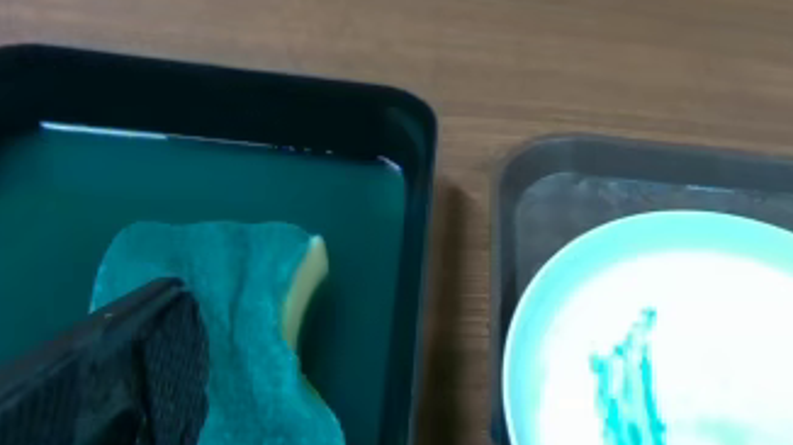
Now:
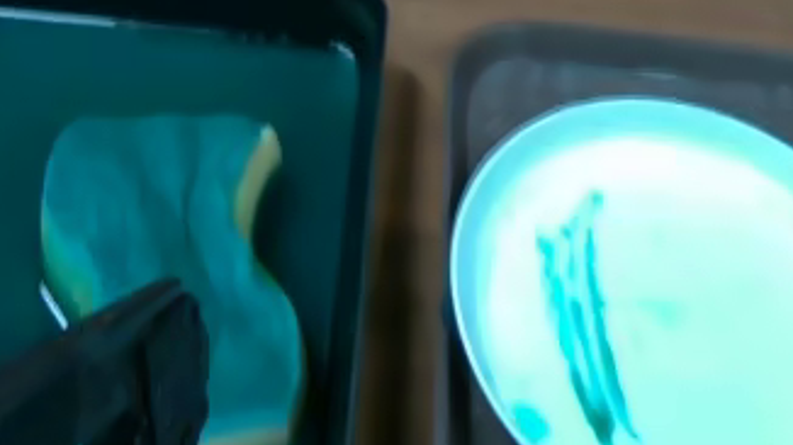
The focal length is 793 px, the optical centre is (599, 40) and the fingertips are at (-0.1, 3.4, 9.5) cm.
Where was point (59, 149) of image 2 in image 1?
[110, 256]
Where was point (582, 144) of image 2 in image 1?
[635, 257]
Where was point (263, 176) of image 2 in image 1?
[311, 286]
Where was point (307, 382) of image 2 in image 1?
out of view
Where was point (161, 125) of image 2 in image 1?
[212, 230]
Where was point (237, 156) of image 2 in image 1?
[286, 264]
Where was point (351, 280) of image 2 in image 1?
[401, 392]
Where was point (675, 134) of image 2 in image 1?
[730, 249]
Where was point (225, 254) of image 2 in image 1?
[270, 364]
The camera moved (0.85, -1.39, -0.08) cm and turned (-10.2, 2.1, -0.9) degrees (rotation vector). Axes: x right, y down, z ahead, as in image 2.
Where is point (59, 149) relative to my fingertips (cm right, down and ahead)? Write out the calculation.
Same point in image 1: (110, 256)
Lens distortion: small
Without the rotation = (110, 256) rotated by (10.2, -2.1, 0.9) degrees = (83, 105)
Shift in y = 105 - 149 = -44 px
Pixels from centre = 105 - 40 = 65 px
Depth = (focal length * move down - pixels from centre * move ahead) / shift = (793 * (-1.39) - 65 * (-0.08)) / (-44) = (-1102.27 - (-5.2)) / (-44) = -1097.07 / (-44) = 24.9 cm
Right of the camera ≈ -17.2 cm
Down from the camera ≈ 3.5 cm
From the fingertips = (right, down, depth) - fingertips = (-17.2, 3.5, 24.9) - (-0.1, 3.4, 9.5) = (-17.1, 0.1, 15.4) cm
Would the fingertips close on that exact spot? no
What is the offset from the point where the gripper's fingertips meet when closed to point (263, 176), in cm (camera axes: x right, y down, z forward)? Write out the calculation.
Same point in image 1: (311, 286)
Lens distortion: small
Without the rotation = (311, 286) rotated by (10.2, -2.1, 0.9) degrees = (286, 136)
Shift in y = 136 - 176 = -40 px
Pixels from centre = 136 - 40 = 96 px
Depth = (focal length * move down - pixels from centre * move ahead) / shift = (793 * (-1.39) - 96 * (-0.08)) / (-40) = (-1102.27 - (-7.68)) / (-40) = -1094.59 / (-40) = 27.4 cm
Right of the camera = (x - centre x) * depth / focal length = (263 - 599) * 27.4 / 793 = -11.6 cm
Down from the camera = (y - centre y) * depth / focal length = (176 - 40) * 27.4 / 793 = 4.7 cm
From the fingertips = (right, down, depth) - fingertips = (-11.6, 4.7, 27.4) - (-0.1, 3.4, 9.5) = (-11.5, 1.3, 17.9) cm
Would the fingertips close on that exact spot? no
